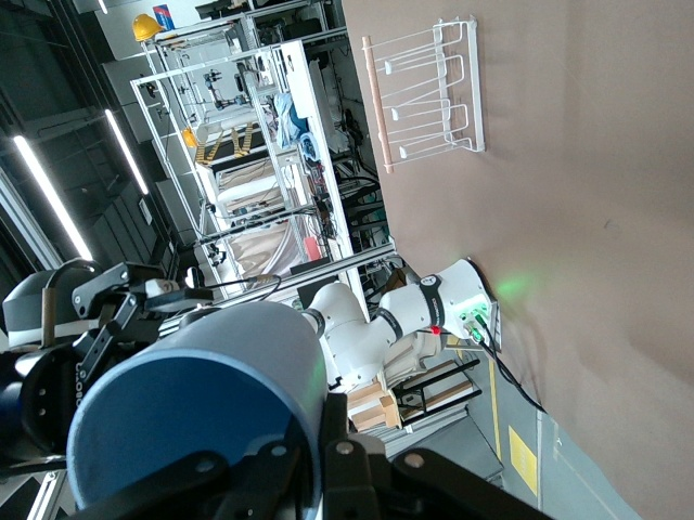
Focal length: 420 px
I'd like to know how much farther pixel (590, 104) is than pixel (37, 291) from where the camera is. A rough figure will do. roughly 19 centimetres
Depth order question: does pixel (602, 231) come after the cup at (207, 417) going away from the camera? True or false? true
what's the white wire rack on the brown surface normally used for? Holding dishes to dry
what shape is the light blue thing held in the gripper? It's a hollow cylinder with a round open end.
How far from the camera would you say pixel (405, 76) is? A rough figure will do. roughly 110 centimetres
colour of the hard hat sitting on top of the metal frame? The hard hat is yellow.
